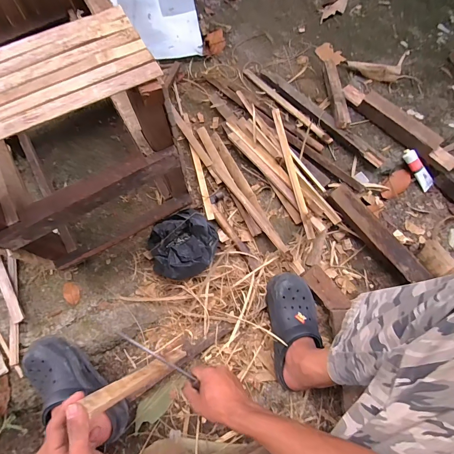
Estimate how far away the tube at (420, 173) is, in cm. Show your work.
Opposite edges: (405, 149), (430, 188)
True size ≈ 13.8 cm
Size in pixels = √((430 - 405)² + (188 - 149)²) = 46 px
Focal length ≈ 290 px
Distance = focal length · true size / size in pixels = 290 · 13.8 / 46 = 87.0 cm
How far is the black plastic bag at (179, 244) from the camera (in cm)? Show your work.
Opposite edges: (184, 209), (184, 280)
True size ≈ 18.2 cm
Size in pixels = 280 - 209 = 71 px
Distance = focal length · true size / size in pixels = 290 · 18.2 / 71 = 74.3 cm
